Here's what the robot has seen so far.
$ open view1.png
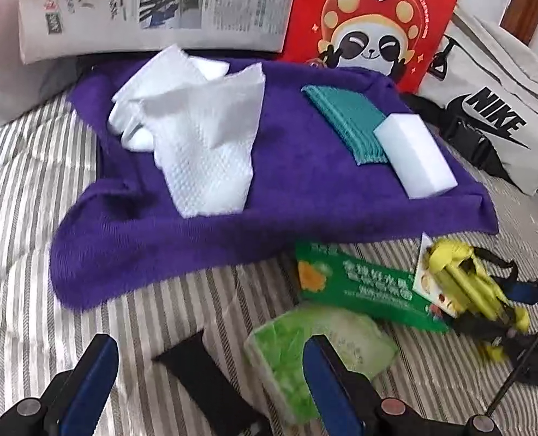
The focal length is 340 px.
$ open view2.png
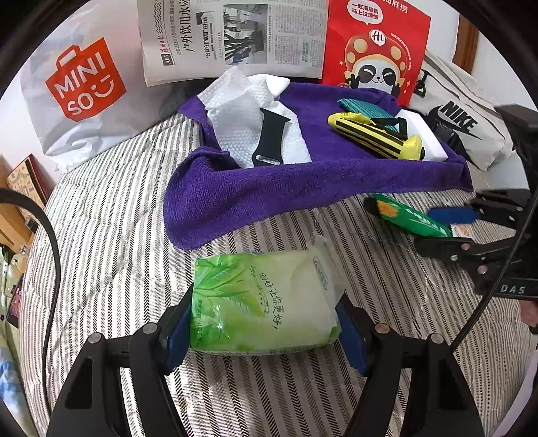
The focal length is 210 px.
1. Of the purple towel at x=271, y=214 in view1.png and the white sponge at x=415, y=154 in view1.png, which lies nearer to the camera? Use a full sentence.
Of the purple towel at x=271, y=214 in view1.png and the white sponge at x=415, y=154 in view1.png, nearest the camera position is the purple towel.
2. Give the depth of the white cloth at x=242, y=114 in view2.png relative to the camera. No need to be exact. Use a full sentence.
Seen from the camera, the white cloth at x=242, y=114 in view2.png lies at a depth of 6in.
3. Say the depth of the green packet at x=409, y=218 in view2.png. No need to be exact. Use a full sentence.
In camera coordinates, the green packet at x=409, y=218 in view2.png has a depth of 5in.
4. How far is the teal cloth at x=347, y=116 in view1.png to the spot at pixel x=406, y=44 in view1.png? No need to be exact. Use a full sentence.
The teal cloth at x=347, y=116 in view1.png and the spot at pixel x=406, y=44 in view1.png are 7in apart.
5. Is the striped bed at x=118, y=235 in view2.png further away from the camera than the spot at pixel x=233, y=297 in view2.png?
yep
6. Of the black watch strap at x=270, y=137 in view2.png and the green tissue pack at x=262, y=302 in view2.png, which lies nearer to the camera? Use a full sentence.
Between the black watch strap at x=270, y=137 in view2.png and the green tissue pack at x=262, y=302 in view2.png, the one that comes first in depth is the green tissue pack.
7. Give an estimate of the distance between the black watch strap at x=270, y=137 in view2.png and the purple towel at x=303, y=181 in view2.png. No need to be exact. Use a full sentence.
In the real scene, the black watch strap at x=270, y=137 in view2.png and the purple towel at x=303, y=181 in view2.png are separated by 3in, point to point.
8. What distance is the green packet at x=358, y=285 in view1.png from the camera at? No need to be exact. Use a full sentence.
The green packet at x=358, y=285 in view1.png lies at roughly 8in from the camera.
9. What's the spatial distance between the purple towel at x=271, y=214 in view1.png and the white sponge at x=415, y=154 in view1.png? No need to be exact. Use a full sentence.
Measured point to point, the purple towel at x=271, y=214 in view1.png and the white sponge at x=415, y=154 in view1.png are 7in apart.
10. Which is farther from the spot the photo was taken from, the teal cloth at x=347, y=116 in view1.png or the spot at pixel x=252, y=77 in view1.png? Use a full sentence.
Depth comparison of the teal cloth at x=347, y=116 in view1.png and the spot at pixel x=252, y=77 in view1.png: the farther is the teal cloth at x=347, y=116 in view1.png.
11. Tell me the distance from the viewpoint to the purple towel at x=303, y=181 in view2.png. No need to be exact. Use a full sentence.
From the lens, the purple towel at x=303, y=181 in view2.png is about 5in away.
